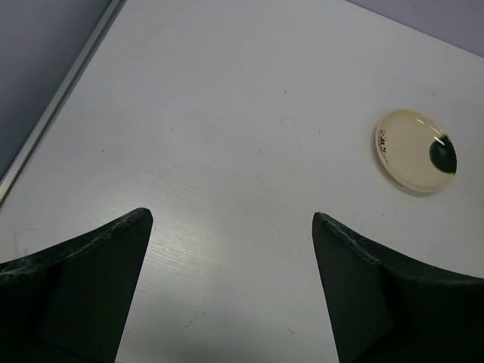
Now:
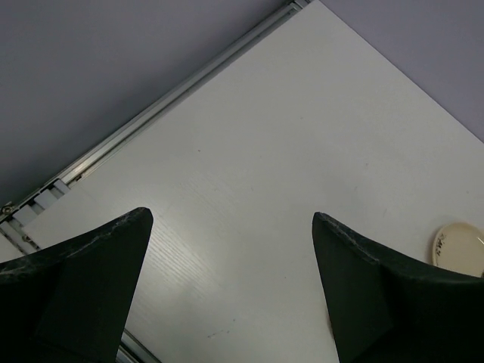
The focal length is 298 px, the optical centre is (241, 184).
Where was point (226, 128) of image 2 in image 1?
[123, 113]
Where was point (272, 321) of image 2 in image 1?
[242, 283]
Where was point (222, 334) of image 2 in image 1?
[197, 317]
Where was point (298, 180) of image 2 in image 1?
[219, 136]
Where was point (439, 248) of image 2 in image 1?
[383, 145]
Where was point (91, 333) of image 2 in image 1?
on the gripper
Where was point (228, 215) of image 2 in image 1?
[159, 202]
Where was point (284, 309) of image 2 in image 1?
[250, 268]
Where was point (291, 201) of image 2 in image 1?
[220, 160]
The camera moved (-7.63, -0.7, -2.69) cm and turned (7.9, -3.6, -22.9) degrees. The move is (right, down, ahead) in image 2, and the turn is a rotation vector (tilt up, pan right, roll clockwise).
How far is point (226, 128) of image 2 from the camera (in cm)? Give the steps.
Match in image 1: (123, 113)
Lens distortion: small
Corrected for the turn = (123, 113) rotated by (-7.9, 3.6, 22.9) degrees = (174, 121)
Shift in x = 174 - 226 = -52 px
Pixels from centre = 174 - 241 = -67 px
Depth = (focal length × move right - pixels from centre × move ahead) / shift = (298 × (-7.63) - (-67) × (-2.69)) / (-52) = (-2273.74 - 180.23) / (-52) = -2453.97 / (-52) = 47.2 cm
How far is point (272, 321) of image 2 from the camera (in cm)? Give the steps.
Match in image 1: (242, 283)
Lens distortion: small
Corrected for the turn = (242, 283) rotated by (-7.9, 3.6, 22.9) degrees = (212, 326)
Shift in x = 212 - 272 = -60 px
Pixels from centre = 212 - 241 = -29 px
Depth = (focal length × move right - pixels from centre × move ahead) / shift = (298 × (-7.63) - (-29) × (-2.69)) / (-60) = (-2273.74 - 78.01) / (-60) = -2351.75 / (-60) = 39.2 cm
